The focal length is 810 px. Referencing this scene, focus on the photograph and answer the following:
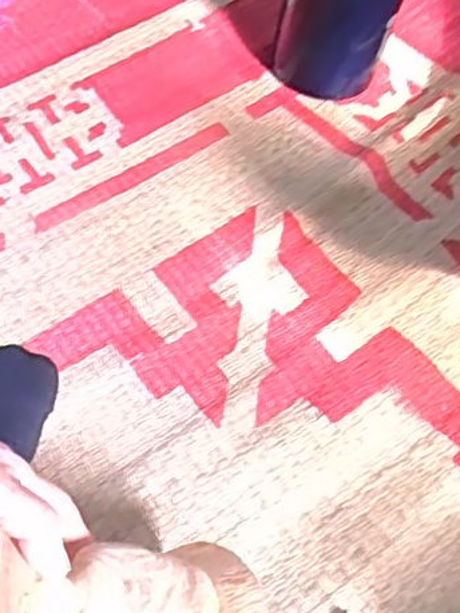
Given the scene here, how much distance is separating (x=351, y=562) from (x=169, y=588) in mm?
160

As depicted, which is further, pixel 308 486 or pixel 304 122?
pixel 304 122

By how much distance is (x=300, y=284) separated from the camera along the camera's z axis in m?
0.65

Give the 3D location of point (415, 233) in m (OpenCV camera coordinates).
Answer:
(0.150, -0.059, 0.692)

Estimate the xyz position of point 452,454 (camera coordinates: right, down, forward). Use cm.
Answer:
(15.4, 10.4, 58.1)

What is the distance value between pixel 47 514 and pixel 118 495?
0.621ft

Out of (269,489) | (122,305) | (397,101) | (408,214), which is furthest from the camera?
(397,101)

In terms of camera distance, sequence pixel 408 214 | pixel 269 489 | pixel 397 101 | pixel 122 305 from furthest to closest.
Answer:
pixel 397 101 > pixel 408 214 > pixel 122 305 > pixel 269 489

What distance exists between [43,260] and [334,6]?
1.045 ft

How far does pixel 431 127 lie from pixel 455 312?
185mm

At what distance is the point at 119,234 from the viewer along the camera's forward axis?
0.65 m

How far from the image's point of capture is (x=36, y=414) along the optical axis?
499mm

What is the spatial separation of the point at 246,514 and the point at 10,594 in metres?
0.24

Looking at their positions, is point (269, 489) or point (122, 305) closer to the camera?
point (269, 489)

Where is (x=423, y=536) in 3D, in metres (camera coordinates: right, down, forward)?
(0.127, 0.152, 0.545)

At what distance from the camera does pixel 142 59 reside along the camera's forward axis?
749 mm

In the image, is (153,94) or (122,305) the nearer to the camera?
(122,305)

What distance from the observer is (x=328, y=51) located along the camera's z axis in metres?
0.74

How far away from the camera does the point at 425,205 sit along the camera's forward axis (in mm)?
710

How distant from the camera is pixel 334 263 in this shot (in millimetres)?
665

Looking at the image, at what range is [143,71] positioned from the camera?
0.74 meters

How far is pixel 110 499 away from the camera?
1.731ft

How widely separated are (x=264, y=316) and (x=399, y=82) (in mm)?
296
